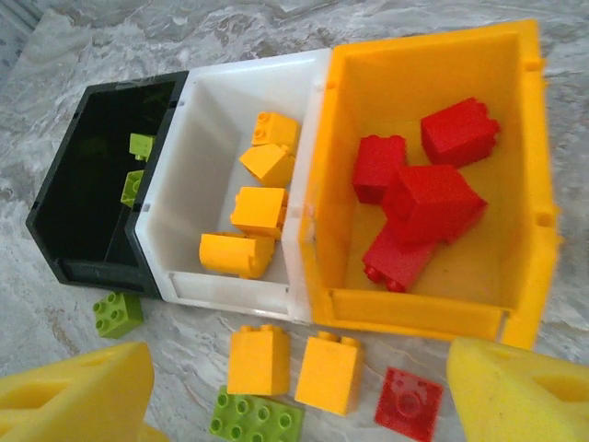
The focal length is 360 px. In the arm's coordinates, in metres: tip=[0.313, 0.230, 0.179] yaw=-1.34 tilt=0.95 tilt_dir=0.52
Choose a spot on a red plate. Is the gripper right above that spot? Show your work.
Red plate: pixel (408, 402)
Where the gripper would land: (385, 377)
Error right in the picture ≈ 0.010 m
Error up in the picture ≈ -0.013 m
Picture right, in the arm's axes = (cos(yaw), sin(yaw)) = (cos(-1.34), sin(-1.34)) = (0.229, -0.973)
Picture up, in the arm's axes = (-sin(yaw), cos(yaw)) = (0.973, 0.229)
Move = error right · picture right + error up · picture up = 0.010 · (0.229, -0.973) + (-0.013) · (0.973, 0.229) = (-0.010, -0.013) m
Goal = tip + move = (0.313, 0.230) + (-0.010, -0.013) = (0.303, 0.217) m
Length of the move = √((-0.010)² + (-0.013)²) = 0.016 m
Lined up (within 0.02 m)? 0.016 < 0.02, so yes
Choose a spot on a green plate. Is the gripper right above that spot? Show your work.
Green plate: pixel (255, 419)
Where the gripper would land: (385, 377)
Error right in the picture ≈ -0.092 m
Error up in the picture ≈ -0.023 m
Picture right, in the arm's axes = (cos(yaw), sin(yaw)) = (cos(-1.34), sin(-1.34)) = (0.229, -0.973)
Picture up, in the arm's axes = (-sin(yaw), cos(yaw)) = (0.973, 0.229)
Move = error right · picture right + error up · picture up = -0.092 · (0.229, -0.973) + (-0.023) · (0.973, 0.229) = (-0.043, 0.084) m
Goal = tip + move = (0.313, 0.230) + (-0.043, 0.084) = (0.270, 0.314) m
Length of the move = √((-0.043)² + 0.084²) = 0.094 m
Lined up (within 0.02 m)? 0.094 ≥ 0.02, so no
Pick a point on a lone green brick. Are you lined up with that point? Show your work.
Lone green brick: pixel (117, 313)
Where the gripper would land: (385, 377)
Error right in the picture ≈ -0.215 m
Error up in the picture ≈ 0.055 m
Picture right, in the arm's axes = (cos(yaw), sin(yaw)) = (cos(-1.34), sin(-1.34)) = (0.229, -0.973)
Picture up, in the arm's axes = (-sin(yaw), cos(yaw)) = (0.973, 0.229)
Move = error right · picture right + error up · picture up = -0.215 · (0.229, -0.973) + 0.055 · (0.973, 0.229) = (0.004, 0.222) m
Goal = tip + move = (0.313, 0.230) + (0.004, 0.222) = (0.317, 0.452) m
Length of the move = √(0.004² + 0.222²) = 0.222 m
Lined up (within 0.02 m)? 0.222 ≥ 0.02, so no
